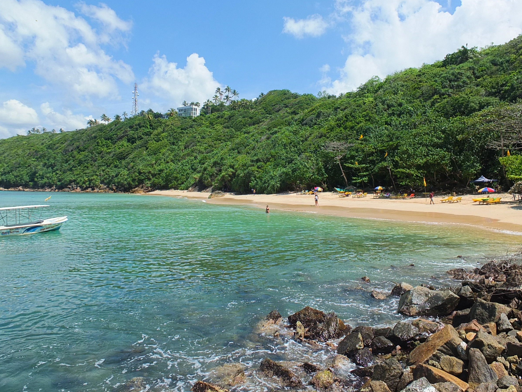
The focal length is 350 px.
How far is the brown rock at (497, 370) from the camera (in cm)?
502.3
